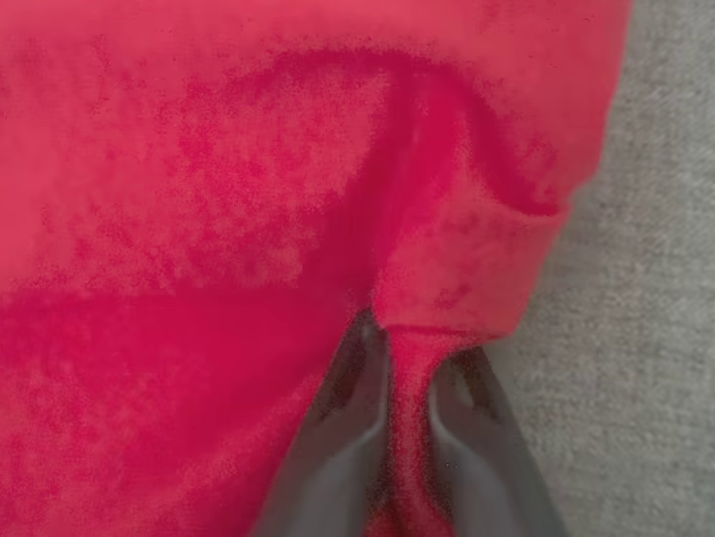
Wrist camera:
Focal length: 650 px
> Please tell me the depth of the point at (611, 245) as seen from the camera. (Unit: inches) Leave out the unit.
3.7
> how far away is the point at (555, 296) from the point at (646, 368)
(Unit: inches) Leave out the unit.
0.7
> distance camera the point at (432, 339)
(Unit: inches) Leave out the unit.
3.6
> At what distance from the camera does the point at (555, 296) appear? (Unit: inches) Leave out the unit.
3.8
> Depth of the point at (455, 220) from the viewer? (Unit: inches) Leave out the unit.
3.5
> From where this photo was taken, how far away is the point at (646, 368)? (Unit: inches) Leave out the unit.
3.5
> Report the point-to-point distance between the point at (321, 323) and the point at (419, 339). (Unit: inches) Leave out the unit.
0.7
